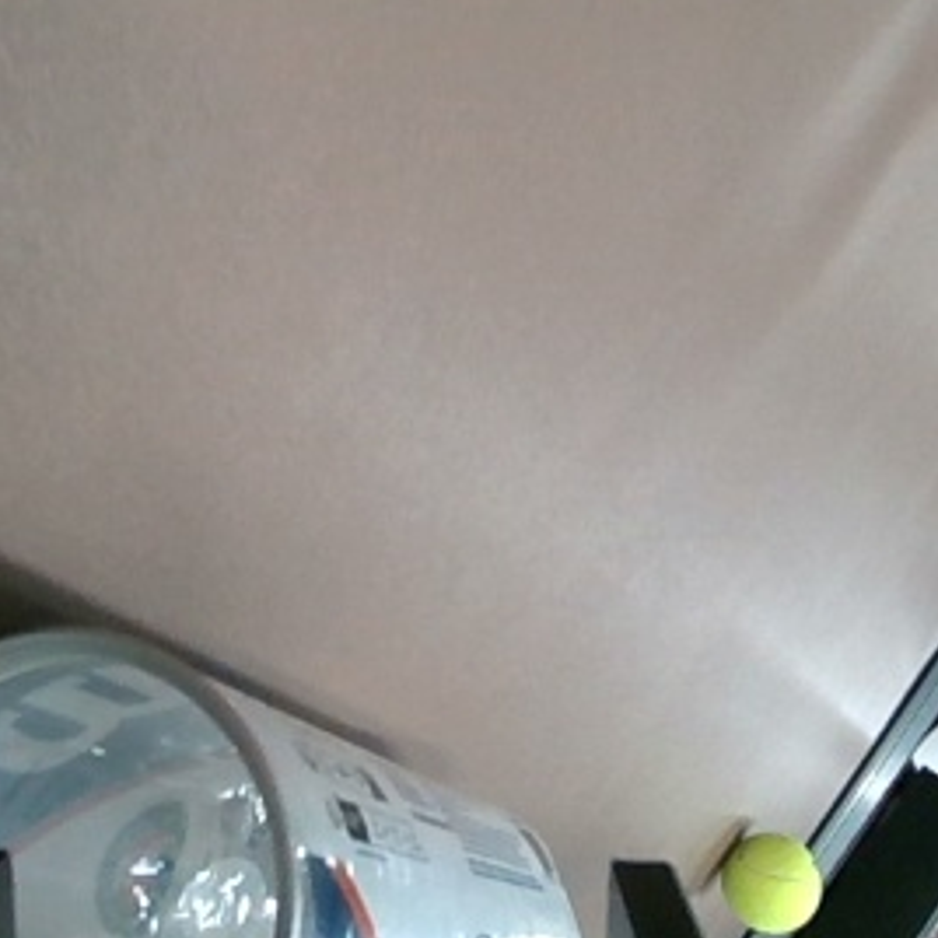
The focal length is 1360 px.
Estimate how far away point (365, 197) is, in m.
0.219
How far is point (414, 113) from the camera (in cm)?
21.7
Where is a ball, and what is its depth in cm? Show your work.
Location: (771, 876)
Edge pixels: (722, 883), (820, 883)
Apparent size = 820 - 722 = 98 px
Real size ≈ 6.6 cm
Depth = focal length * real size / apparent size = 1360 * 6.6 / 98 = 91.6 cm
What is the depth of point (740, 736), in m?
0.739
